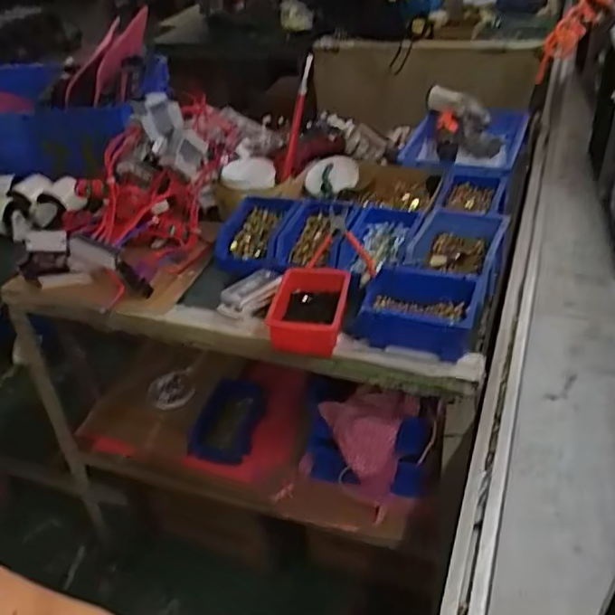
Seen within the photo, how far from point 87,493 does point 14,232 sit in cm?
67.6

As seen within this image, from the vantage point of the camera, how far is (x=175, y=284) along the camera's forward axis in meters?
1.02

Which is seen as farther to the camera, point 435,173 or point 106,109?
point 106,109

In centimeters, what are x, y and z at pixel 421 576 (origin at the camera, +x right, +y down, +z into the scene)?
(22.0, 52.2, 120.7)

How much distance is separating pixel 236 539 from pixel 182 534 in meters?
0.18

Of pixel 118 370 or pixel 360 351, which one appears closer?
pixel 360 351

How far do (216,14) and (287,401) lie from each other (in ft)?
6.40

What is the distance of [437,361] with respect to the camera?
81.5 cm

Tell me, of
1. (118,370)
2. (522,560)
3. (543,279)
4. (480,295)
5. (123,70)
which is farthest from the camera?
(123,70)

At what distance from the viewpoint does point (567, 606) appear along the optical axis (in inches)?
23.43

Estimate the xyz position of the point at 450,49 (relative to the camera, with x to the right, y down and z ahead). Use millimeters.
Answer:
(451, -812, 1956)

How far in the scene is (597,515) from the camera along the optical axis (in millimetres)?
668

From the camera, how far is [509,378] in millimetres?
827

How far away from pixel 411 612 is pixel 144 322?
893mm

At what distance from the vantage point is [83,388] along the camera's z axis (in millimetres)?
1358

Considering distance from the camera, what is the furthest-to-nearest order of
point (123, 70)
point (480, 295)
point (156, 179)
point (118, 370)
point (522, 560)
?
point (123, 70) > point (118, 370) > point (156, 179) > point (480, 295) > point (522, 560)

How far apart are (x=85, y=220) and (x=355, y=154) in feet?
1.77

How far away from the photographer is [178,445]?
3.879 ft

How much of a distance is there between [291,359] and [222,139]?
1.877 ft

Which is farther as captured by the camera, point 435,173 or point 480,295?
point 435,173

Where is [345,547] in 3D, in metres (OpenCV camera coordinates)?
(0.079, 0.496, 1.285)

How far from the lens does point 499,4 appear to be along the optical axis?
2175 millimetres

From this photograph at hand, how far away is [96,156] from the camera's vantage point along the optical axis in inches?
54.14
